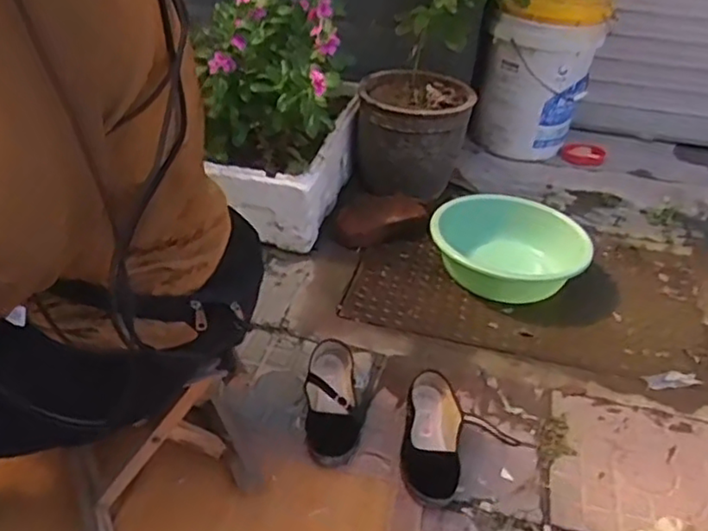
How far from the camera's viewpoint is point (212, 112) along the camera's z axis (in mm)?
1428

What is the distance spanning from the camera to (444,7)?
61.47 inches

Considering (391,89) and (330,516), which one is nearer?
(330,516)

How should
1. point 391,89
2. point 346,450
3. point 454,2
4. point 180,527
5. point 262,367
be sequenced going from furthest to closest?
point 391,89 → point 454,2 → point 262,367 → point 346,450 → point 180,527

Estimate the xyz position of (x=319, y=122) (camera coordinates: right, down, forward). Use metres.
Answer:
(-0.073, -0.293, 1.375)

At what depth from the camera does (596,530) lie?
3.176 ft

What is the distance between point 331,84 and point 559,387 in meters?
0.743

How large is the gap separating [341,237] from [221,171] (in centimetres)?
32.2

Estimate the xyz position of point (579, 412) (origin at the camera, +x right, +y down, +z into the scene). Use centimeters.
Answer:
(39.7, 25.9, 117.3)

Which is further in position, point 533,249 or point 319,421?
point 533,249

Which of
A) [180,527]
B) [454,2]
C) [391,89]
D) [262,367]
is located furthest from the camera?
[391,89]

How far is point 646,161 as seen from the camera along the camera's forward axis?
1.945m

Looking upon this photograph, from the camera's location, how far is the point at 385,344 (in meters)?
1.281

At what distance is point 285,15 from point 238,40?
147 millimetres

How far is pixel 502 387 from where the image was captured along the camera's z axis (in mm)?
1210

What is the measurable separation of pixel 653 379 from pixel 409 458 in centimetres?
54.2

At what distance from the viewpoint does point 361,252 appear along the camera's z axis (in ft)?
5.058

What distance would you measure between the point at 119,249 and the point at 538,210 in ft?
4.000

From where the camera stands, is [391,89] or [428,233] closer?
[428,233]

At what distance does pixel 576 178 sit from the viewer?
1895 mm

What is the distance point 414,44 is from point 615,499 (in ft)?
3.950

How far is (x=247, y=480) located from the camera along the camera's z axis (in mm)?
994

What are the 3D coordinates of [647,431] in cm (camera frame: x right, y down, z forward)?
(50.5, 28.6, 114.8)
